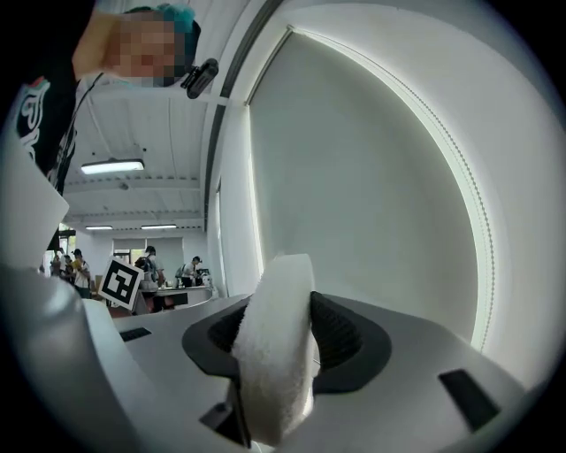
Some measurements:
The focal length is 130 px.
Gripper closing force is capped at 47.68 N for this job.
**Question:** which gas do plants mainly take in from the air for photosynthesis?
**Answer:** Plants take in carbon dioxide for photosynthesis.

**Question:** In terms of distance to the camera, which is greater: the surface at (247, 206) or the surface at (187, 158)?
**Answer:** the surface at (187, 158)

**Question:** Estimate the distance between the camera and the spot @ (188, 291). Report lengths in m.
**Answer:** 0.18m

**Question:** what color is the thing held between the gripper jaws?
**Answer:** The thing in the jaws is white.

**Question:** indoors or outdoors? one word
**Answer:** Indoors

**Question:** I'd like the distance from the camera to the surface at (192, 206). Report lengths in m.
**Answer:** 3.50m

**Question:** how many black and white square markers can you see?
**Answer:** There is one black and white square marker.

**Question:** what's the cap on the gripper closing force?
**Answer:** The closing force is capped at 47.68 N.

